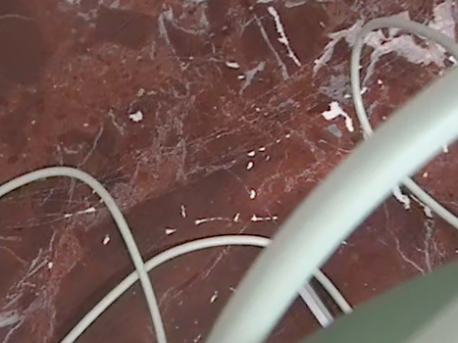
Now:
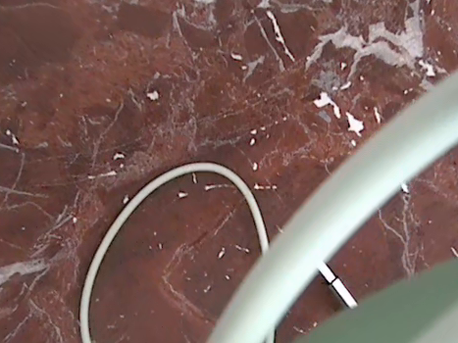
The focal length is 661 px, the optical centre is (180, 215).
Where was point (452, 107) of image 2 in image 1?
moved
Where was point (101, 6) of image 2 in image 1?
[77, 13]
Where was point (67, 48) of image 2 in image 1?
[39, 66]
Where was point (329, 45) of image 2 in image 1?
[341, 44]
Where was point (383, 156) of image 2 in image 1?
moved
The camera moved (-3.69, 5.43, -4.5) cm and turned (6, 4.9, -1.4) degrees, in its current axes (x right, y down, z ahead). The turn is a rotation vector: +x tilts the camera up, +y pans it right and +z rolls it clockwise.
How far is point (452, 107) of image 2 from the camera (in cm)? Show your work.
Same point in image 1: it moved, so can't triangulate
Estimated depth: about 7.1 cm
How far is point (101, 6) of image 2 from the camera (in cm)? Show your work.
Same point in image 1: (77, 13)
Lens distortion: small, but non-square pixels can throw off triangulation
Estimated depth: about 41.0 cm
